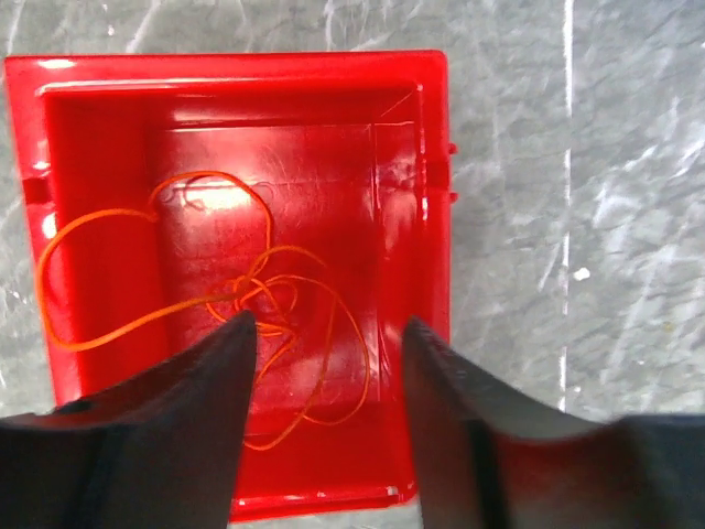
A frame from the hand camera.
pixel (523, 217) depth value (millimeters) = 227
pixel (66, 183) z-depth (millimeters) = 132
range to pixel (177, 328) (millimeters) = 213
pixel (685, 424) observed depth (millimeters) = 33
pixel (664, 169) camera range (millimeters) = 231
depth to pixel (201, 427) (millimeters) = 96
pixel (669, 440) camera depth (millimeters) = 33
